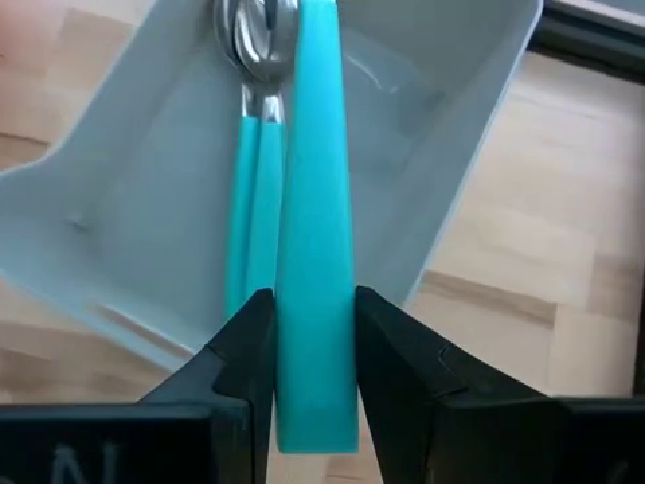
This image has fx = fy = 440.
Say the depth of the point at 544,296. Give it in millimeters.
245 millimeters
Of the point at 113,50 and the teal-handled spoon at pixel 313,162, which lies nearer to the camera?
The teal-handled spoon at pixel 313,162
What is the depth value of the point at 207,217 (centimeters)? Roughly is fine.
22 centimeters
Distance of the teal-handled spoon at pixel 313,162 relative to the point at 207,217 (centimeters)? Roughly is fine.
13 centimeters
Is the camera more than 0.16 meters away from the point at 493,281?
Yep
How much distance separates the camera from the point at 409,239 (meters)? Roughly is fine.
0.18 meters
